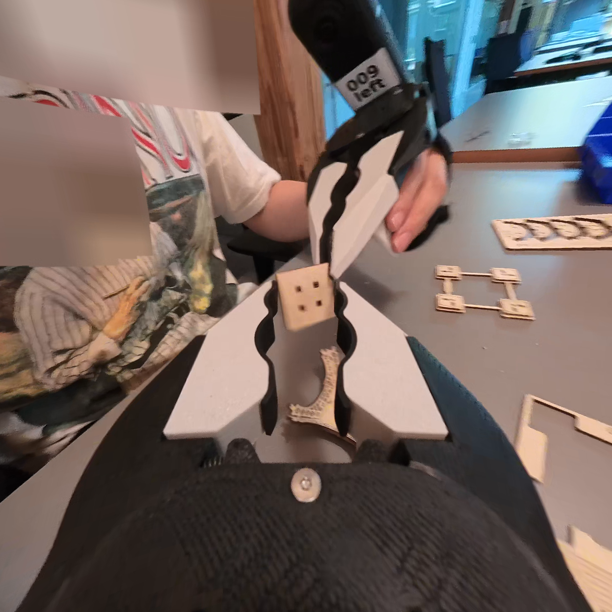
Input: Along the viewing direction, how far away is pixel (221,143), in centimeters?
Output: 37.5
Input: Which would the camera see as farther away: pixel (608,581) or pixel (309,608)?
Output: pixel (608,581)
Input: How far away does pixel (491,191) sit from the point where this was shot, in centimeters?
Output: 48.5
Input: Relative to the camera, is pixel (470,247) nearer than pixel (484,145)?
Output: Yep
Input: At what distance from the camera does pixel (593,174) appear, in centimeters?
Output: 41.6
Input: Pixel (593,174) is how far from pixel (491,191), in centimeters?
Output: 13.4
